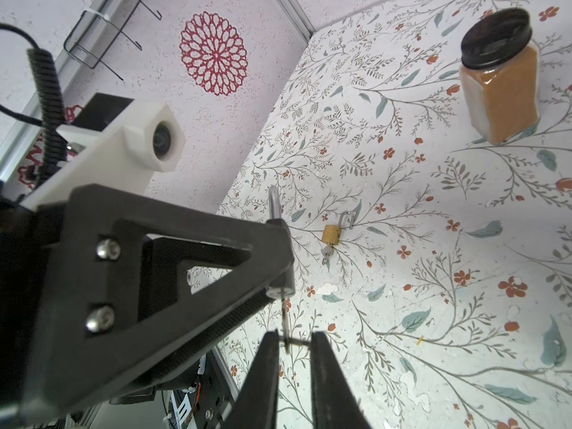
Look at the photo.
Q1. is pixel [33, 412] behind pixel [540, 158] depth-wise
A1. no

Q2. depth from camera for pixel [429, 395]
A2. 20.5 centimetres

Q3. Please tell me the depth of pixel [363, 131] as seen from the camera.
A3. 37.9 centimetres

